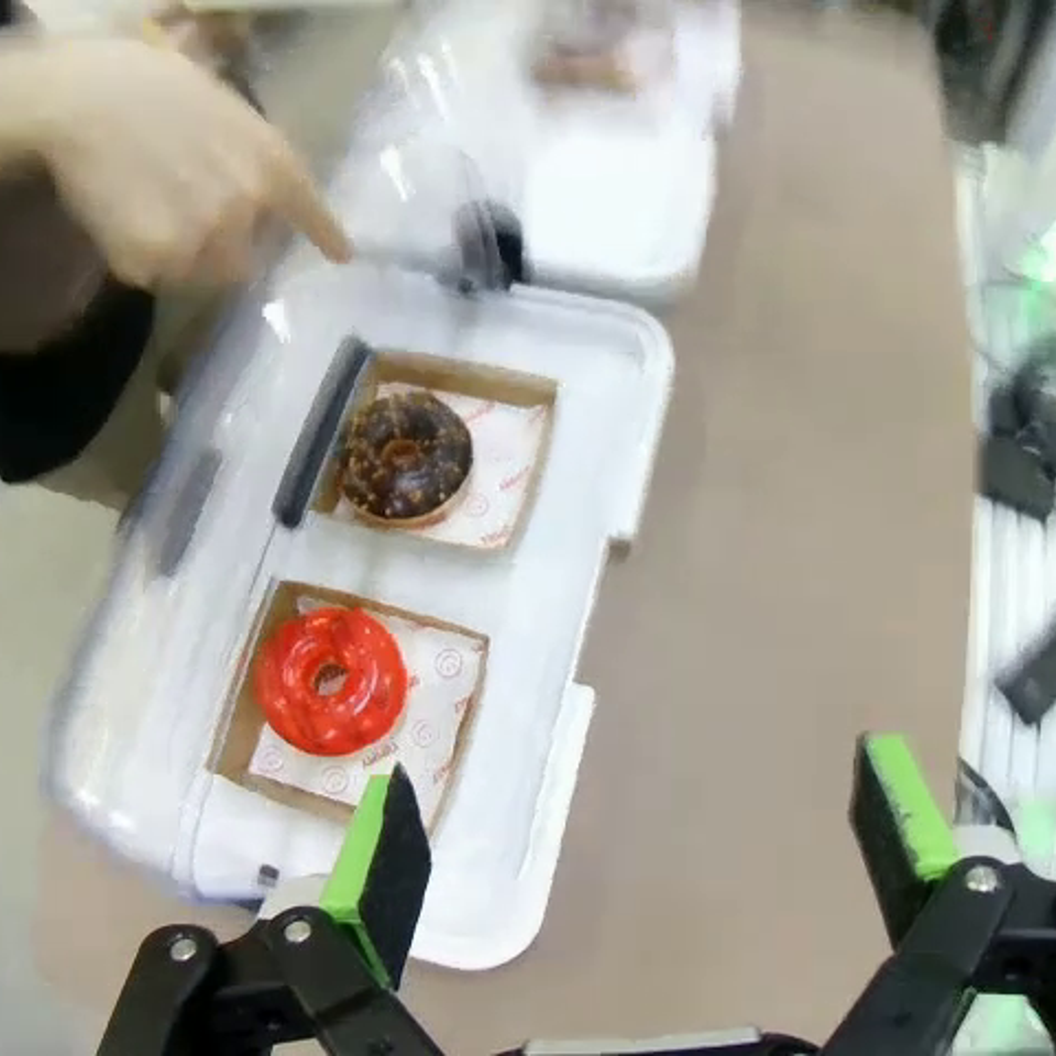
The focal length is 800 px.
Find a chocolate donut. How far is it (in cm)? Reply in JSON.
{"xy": [405, 467], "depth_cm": 51.1}
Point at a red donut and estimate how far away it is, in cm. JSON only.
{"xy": [328, 643], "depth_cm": 46.2}
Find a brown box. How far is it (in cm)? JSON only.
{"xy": [469, 526], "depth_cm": 51.9}
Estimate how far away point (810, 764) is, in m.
0.47
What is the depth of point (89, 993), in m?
0.41
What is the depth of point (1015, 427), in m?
0.71
